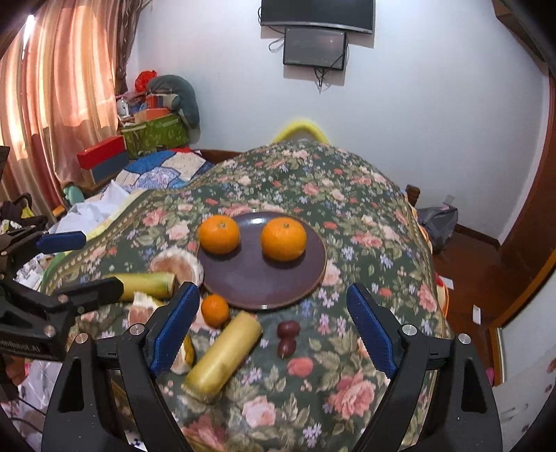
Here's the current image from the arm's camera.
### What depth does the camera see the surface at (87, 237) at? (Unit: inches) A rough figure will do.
14 inches

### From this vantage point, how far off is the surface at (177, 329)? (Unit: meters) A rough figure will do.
0.08 meters

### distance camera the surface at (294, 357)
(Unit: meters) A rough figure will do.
0.21 meters

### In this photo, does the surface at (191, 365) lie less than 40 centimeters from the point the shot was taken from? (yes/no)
Yes

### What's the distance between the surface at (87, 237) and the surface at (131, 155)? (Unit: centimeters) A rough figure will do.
142 centimeters

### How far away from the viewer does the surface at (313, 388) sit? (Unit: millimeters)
181 millimeters

